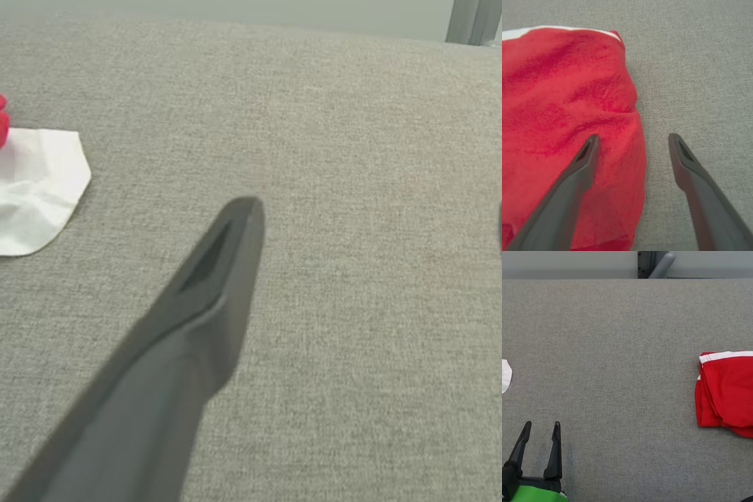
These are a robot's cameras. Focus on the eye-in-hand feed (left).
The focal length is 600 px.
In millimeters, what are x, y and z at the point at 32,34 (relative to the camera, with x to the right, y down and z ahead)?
(-131, -131, 372)

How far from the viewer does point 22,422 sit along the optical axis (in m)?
0.20

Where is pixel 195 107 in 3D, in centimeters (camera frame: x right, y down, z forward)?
(-2.9, -7.5, 31.4)

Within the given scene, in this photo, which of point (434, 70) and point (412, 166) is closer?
point (412, 166)

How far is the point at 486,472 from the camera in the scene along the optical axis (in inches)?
7.01

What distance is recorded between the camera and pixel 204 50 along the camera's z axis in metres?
0.37

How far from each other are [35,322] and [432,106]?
0.23 metres

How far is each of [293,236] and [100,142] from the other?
0.354 ft

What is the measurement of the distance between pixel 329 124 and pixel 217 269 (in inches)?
8.89

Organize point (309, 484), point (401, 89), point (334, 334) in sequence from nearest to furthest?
1. point (309, 484)
2. point (334, 334)
3. point (401, 89)

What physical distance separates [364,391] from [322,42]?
0.26m

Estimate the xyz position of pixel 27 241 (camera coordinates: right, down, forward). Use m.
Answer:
(-0.082, -0.004, 0.239)

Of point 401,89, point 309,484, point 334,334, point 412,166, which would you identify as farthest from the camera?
point 401,89

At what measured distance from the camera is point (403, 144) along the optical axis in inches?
11.40

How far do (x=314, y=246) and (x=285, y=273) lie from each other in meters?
0.02

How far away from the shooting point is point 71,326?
21.7 centimetres

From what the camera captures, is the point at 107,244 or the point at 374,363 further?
the point at 107,244

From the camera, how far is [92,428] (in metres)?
0.07

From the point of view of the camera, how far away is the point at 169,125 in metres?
0.30

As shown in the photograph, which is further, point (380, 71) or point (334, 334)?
point (380, 71)

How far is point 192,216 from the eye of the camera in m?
0.25

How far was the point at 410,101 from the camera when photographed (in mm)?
324

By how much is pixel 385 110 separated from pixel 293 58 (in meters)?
0.08
